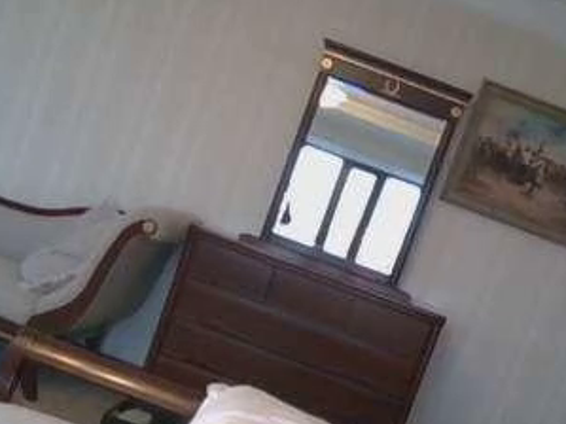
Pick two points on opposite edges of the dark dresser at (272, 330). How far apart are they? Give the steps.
Physical size ≈ 114.7 cm
Edges: (169, 295), (421, 381)
Size in pixels = √((421 − 169)² + (381 − 295)²) = 266 px
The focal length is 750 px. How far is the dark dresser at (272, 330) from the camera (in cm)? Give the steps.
Depth = focal length × physical size / size in pixels = 750 × 114.7 / 266 = 323.4 cm
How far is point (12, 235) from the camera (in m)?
3.48
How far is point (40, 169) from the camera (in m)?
3.59
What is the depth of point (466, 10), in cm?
354.2
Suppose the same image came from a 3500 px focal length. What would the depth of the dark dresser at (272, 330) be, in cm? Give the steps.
Depth = focal length × physical size / size in pixels = 3500 × 114.7 / 266 = 1509.2 cm
